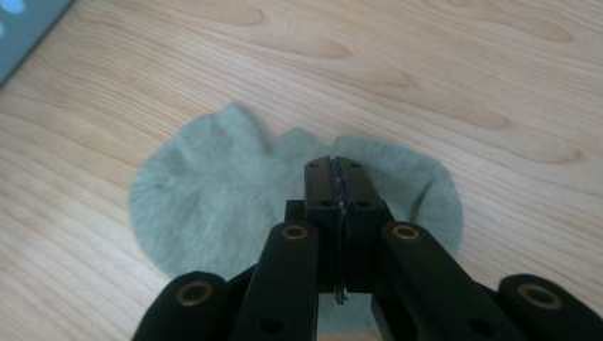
Straight-line distance, the green sock at (214, 206) to pixel (370, 57): 0.106 m.
The depth of pixel (100, 270) is 0.137 m.
The range from the camera to the green sock at (214, 206) is 0.134 m.
In the depth comparison of pixel (263, 188) and pixel (363, 56), the closer one is pixel (263, 188).
How much farther pixel (169, 235) is than pixel (391, 282) from the camera: 0.063 m.
From where the picture was taken, pixel (83, 230) is about 0.141 m away.
Along the camera's viewing axis, pixel (370, 57) is 0.158 m out.
